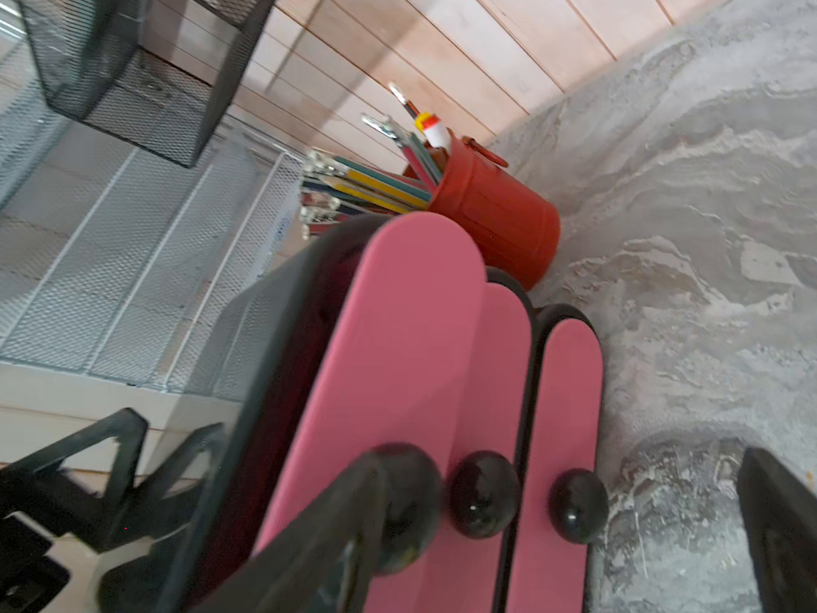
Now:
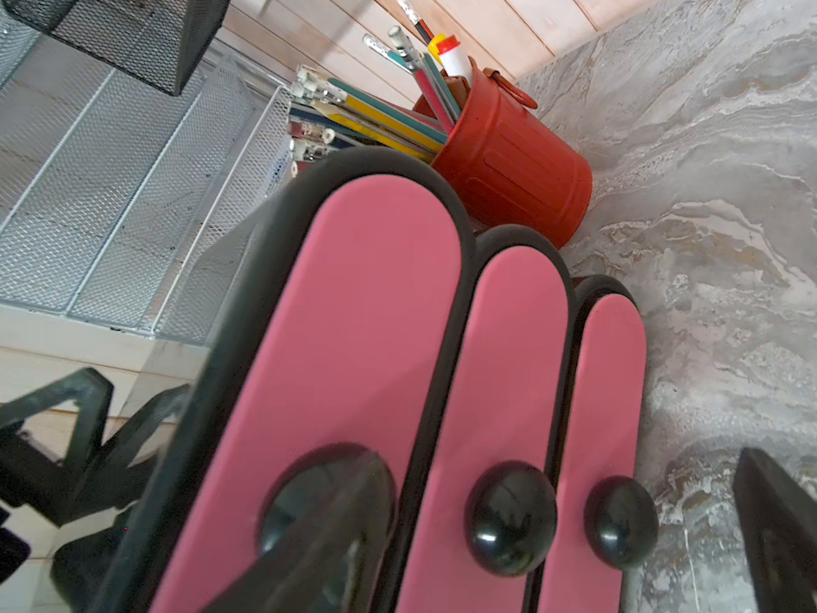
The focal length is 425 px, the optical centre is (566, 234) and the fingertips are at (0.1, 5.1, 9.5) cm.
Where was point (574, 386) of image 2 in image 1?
[537, 397]
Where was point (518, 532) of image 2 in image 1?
[487, 502]
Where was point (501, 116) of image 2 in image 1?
[477, 177]
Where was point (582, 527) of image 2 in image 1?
[546, 512]
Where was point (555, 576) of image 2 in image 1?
[525, 558]
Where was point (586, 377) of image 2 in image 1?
[546, 390]
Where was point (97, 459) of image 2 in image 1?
[132, 495]
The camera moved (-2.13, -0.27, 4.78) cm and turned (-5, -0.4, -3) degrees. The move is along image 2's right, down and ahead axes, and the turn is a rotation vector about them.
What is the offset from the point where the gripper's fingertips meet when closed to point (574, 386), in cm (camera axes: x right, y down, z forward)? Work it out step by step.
In image 1: (537, 397)
Lens distortion: small
With the camera's turn undone = (537, 397) rotated by (5, 0.4, 3) degrees = (533, 354)
Parallax in x = 533 - 574 = -41 px
Pixels from centre = 533 - 566 = -33 px
Depth = (focal length × move right - pixels from centre × move ahead) / parallax = (425 × (-2.13) - (-33) × 4.78) / (-41) = (-905.25 - (-157.74)) / (-41) = -747.51 / (-41) = 18.2 cm
Right of the camera ≈ 0.3 cm
Down from the camera ≈ 6.1 cm
From the fingertips = (right, down, depth) - fingertips = (0.3, 6.1, 18.2) - (0.1, 5.1, 9.5) = (0.2, 1.0, 8.7) cm
Between the fingers? no
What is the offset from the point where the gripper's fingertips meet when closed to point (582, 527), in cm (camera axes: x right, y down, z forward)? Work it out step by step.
In image 1: (546, 512)
Lens distortion: small
With the camera's turn undone = (546, 512) rotated by (5, 0.4, 3) degrees = (537, 460)
Parallax in y = 460 - 527 = -67 px
Pixels from centre = 460 - 234 = 226 px
Depth = (focal length × move down - pixels from centre × move ahead) / parallax = (425 × (-0.27) - 226 × 4.78) / (-67) = (-114.75 - 1080.28) / (-67) = -1195.03 / (-67) = 17.8 cm
Right of the camera ≈ 0.7 cm
Down from the camera ≈ 11.4 cm
From the fingertips = (right, down, depth) - fingertips = (0.7, 11.4, 17.8) - (0.1, 5.1, 9.5) = (0.6, 6.3, 8.3) cm
Between the fingers? no
